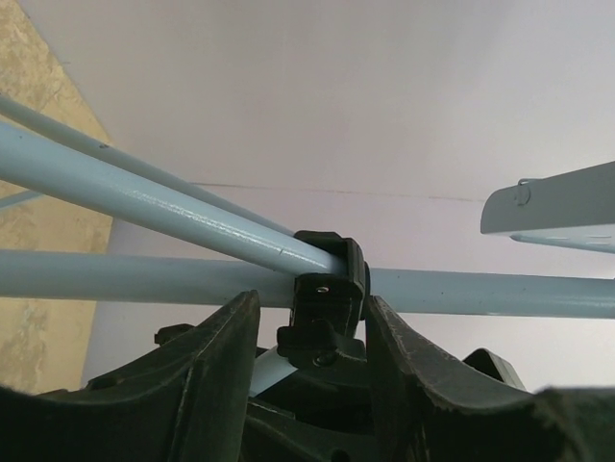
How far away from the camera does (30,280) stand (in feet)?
0.51

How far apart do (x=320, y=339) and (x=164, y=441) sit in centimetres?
8.7

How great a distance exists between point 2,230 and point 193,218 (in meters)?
0.34

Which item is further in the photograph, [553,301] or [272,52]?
[272,52]

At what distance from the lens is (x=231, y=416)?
0.11m

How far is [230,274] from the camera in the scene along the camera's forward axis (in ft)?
0.53

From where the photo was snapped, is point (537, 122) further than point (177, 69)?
Yes

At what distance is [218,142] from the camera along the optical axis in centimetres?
59.5

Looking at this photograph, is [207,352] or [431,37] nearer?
[207,352]

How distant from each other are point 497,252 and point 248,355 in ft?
2.21

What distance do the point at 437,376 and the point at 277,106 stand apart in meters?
0.48

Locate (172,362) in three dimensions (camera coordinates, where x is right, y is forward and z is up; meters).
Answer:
(-0.027, 0.086, -0.027)

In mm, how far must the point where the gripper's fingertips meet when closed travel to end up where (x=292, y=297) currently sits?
14

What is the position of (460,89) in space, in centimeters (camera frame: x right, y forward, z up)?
(17.7, 46.7, 16.3)

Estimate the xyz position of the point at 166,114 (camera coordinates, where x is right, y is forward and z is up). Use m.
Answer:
(-0.177, 0.533, 0.147)

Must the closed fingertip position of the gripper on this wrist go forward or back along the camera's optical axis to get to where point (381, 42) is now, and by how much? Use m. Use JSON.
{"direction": "forward", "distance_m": 0.262}

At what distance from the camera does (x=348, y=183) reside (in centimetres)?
69.6

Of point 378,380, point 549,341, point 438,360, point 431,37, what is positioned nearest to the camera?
point 438,360

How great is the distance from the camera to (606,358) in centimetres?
64.3

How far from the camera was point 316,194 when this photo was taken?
72.5 cm

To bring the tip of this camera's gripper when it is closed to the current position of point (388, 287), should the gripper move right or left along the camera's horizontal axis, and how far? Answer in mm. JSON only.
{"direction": "right", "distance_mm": 31}

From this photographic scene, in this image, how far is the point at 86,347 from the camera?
1.816ft

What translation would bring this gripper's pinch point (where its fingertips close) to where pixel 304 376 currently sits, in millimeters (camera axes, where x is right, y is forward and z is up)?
(-3, 39, -41)

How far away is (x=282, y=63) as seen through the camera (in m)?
0.44

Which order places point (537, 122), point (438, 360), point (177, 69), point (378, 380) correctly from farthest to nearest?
point (537, 122) → point (177, 69) → point (378, 380) → point (438, 360)

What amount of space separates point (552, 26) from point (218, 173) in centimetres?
49.5
